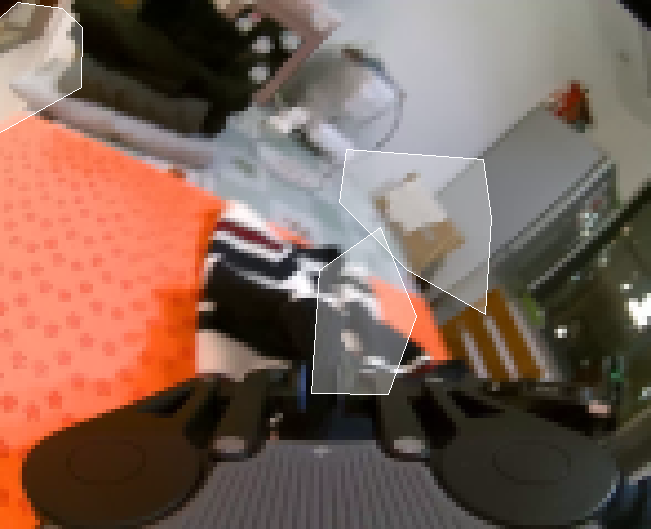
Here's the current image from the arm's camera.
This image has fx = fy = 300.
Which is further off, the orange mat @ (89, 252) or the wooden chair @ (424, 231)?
The wooden chair
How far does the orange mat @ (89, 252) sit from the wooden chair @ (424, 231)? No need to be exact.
47 in
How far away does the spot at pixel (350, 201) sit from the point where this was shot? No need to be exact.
29 in
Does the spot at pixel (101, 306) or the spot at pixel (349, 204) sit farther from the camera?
The spot at pixel (349, 204)
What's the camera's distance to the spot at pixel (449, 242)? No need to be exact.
43 in
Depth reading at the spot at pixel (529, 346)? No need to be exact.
37 in
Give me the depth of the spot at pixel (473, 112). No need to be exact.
44 in
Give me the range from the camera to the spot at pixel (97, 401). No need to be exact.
6 in
